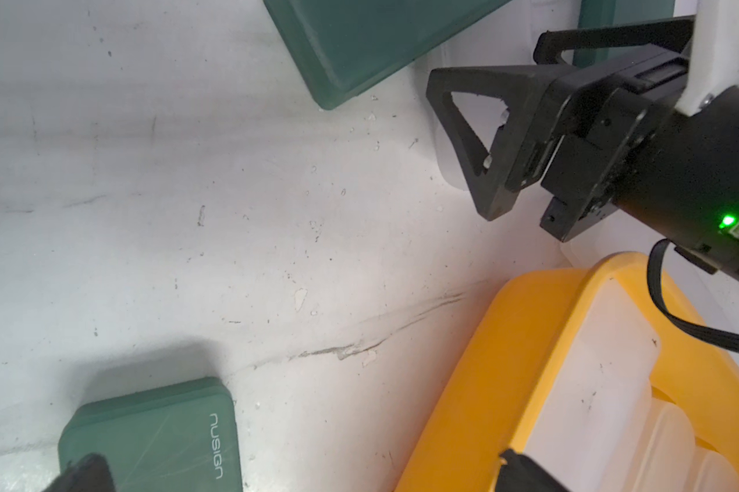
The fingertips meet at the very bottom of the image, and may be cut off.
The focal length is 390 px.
How much more must the gripper move forward for its fingers to be level with the yellow storage box near (457,394)? (Unit: centimetres) Answer: 10.7
Estimate the left/right move needed to align the gripper with the yellow storage box near (457,394). (Unit: centimetres) Answer: 8.4 right
